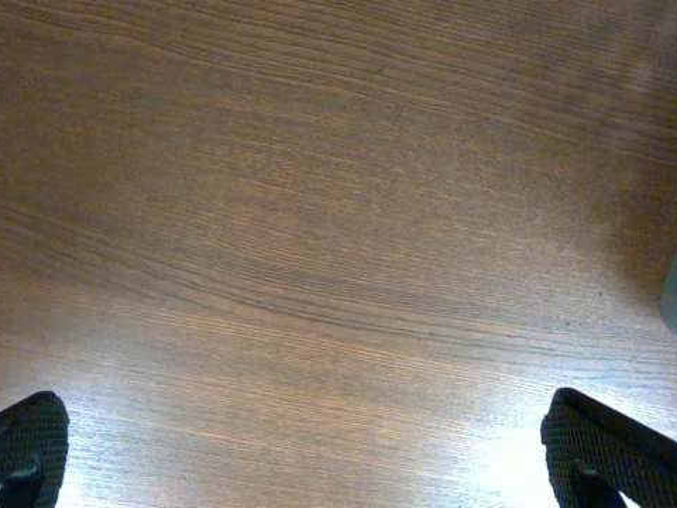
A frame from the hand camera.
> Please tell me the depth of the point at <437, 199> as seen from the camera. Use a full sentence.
The camera is separated from the point at <437, 199> by 33 cm.
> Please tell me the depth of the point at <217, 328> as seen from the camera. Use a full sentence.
The camera is separated from the point at <217, 328> by 34 cm.
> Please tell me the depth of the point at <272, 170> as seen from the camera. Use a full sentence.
The camera is separated from the point at <272, 170> by 32 cm.
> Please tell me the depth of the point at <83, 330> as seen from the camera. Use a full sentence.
The camera is separated from the point at <83, 330> by 34 cm.
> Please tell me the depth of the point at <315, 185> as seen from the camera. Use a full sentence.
The camera is separated from the point at <315, 185> by 32 cm.
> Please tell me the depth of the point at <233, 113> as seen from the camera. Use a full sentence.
The camera is separated from the point at <233, 113> by 31 cm.
